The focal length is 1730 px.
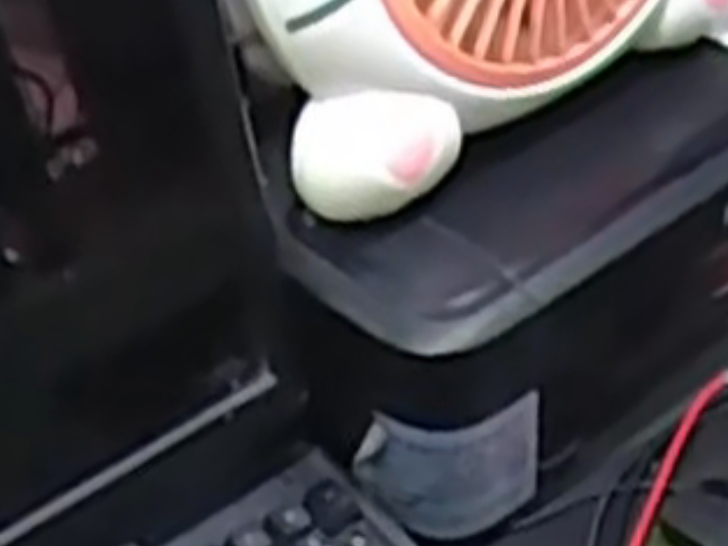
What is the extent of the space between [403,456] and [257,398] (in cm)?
6.2

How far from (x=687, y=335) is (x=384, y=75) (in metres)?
0.215

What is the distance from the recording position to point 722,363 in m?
0.815

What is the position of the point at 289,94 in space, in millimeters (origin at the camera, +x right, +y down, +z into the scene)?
(-28, -69, 675)

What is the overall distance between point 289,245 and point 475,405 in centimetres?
9.6

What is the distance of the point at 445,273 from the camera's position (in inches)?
26.48

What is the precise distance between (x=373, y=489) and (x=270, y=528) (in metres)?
0.048

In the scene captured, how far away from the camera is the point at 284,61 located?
64.2 cm

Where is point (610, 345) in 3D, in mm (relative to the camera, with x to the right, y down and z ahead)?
(105, 31, 733)

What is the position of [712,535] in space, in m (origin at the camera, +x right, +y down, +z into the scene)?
(0.142, 0.107, 0.694)

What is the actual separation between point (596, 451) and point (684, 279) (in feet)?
0.281

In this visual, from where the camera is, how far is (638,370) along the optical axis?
0.762 m

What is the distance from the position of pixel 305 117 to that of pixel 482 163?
8.7 centimetres

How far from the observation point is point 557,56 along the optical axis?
71.1 centimetres

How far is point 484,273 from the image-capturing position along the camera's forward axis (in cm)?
68.1

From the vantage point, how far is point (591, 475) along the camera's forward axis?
0.748 m

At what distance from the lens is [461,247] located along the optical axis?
0.683 m

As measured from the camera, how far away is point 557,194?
713 mm
